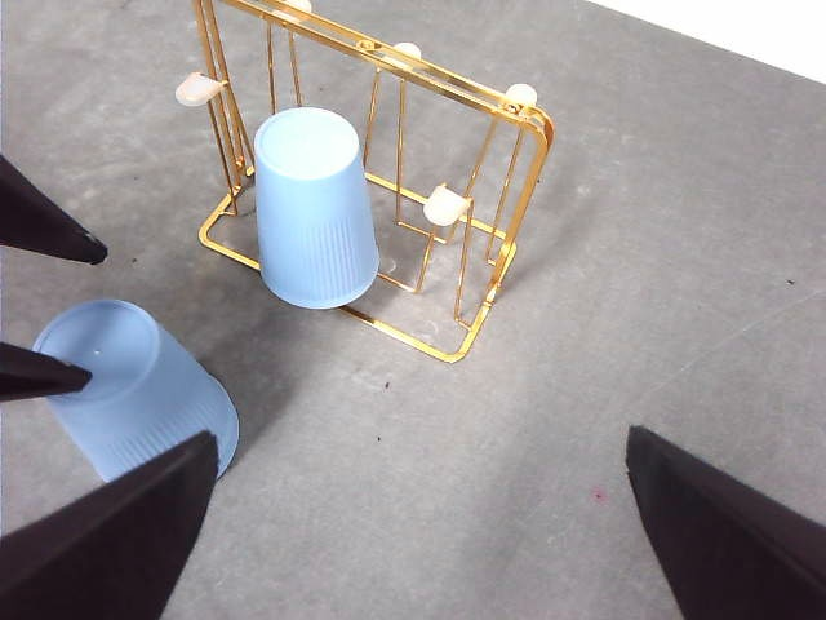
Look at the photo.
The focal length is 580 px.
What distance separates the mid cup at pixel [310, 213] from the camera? The depth is 32.3 centimetres.
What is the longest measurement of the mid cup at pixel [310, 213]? My estimate is 12.3 centimetres.
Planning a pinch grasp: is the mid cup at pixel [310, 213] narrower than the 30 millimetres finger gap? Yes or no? No.
